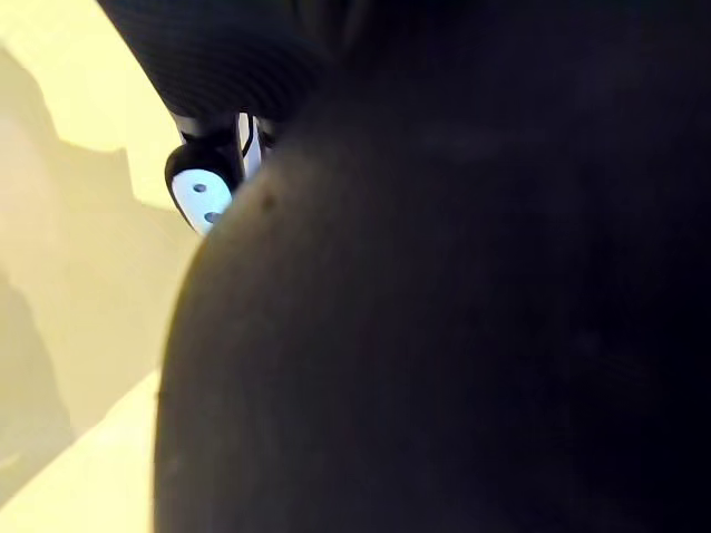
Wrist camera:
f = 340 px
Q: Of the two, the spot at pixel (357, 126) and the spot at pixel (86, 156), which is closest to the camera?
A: spot at pixel (357, 126)
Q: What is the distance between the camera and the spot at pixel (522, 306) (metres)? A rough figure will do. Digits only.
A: 0.05
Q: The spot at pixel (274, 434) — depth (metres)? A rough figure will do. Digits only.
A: 0.06
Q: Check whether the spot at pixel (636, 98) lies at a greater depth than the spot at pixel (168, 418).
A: no
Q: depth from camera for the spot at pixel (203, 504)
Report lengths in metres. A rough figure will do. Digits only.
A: 0.06
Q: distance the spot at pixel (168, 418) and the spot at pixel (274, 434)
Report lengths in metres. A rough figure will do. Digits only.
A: 0.03
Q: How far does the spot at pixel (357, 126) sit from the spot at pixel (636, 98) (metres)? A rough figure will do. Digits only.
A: 0.04
